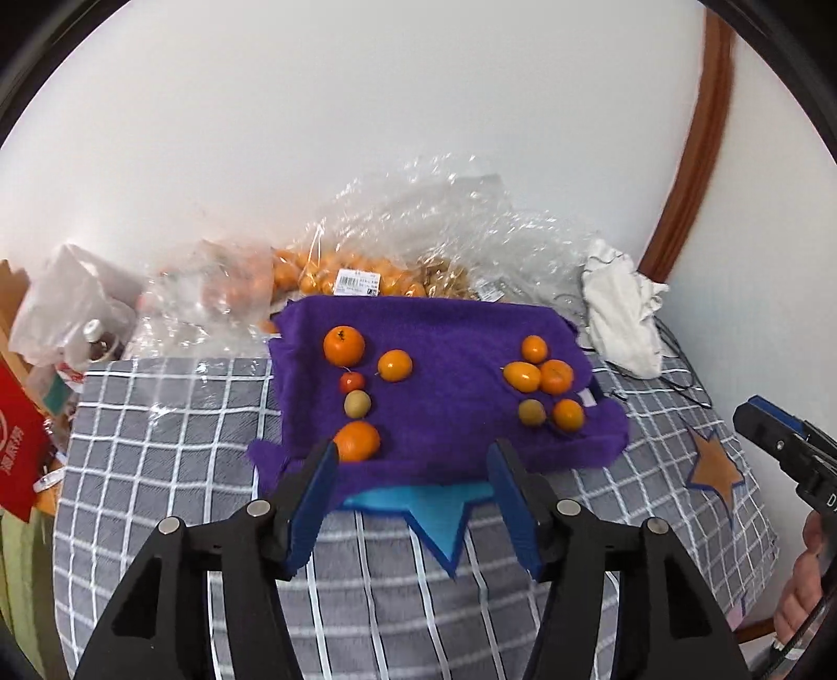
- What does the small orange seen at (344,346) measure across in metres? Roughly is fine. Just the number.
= 0.04
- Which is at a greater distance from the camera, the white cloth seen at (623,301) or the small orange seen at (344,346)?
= white cloth
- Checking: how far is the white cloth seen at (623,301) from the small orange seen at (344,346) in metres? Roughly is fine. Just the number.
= 0.39
